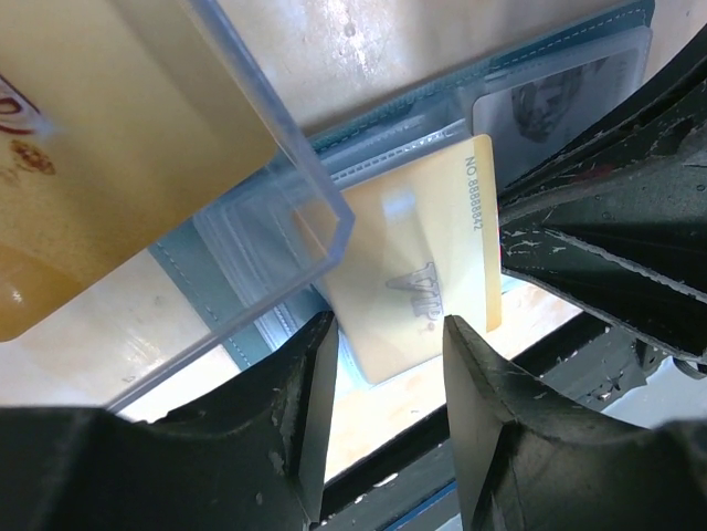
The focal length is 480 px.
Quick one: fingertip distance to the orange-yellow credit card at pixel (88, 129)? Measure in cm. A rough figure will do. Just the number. 10
